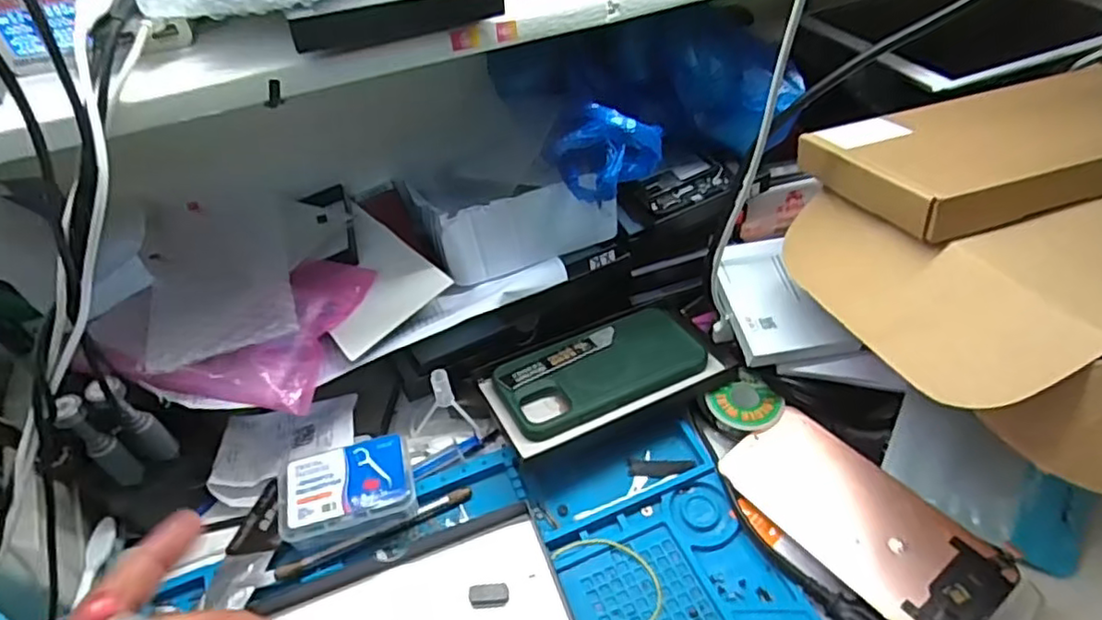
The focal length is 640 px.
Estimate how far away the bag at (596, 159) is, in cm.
41.3
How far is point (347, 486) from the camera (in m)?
0.402
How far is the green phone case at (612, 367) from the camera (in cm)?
46.8
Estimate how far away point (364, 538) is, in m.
0.414
